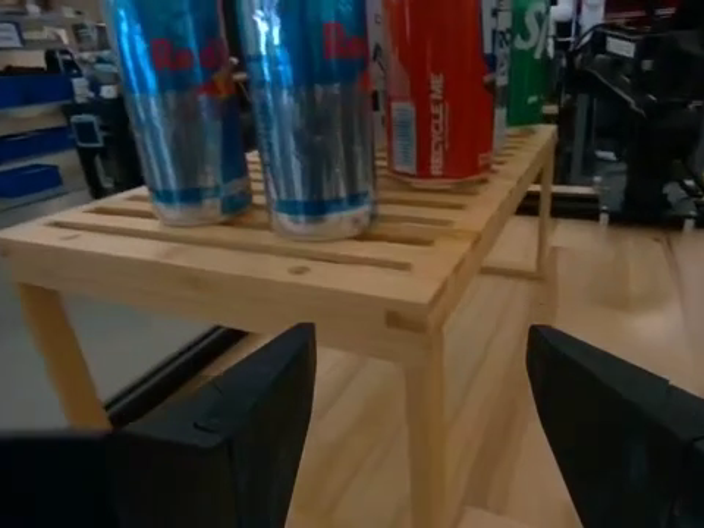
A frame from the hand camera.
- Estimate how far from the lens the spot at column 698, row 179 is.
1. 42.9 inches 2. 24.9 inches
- 2.
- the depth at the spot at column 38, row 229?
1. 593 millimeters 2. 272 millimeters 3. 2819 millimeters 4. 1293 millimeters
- 2.
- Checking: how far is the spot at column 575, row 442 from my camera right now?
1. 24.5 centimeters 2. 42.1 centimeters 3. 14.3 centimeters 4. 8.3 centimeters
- 4.
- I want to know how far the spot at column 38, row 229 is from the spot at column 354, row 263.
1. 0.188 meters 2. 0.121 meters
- 1.
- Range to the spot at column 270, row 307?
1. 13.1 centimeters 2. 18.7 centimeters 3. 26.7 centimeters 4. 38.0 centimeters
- 2.
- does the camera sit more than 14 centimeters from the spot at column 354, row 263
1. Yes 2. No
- 1.
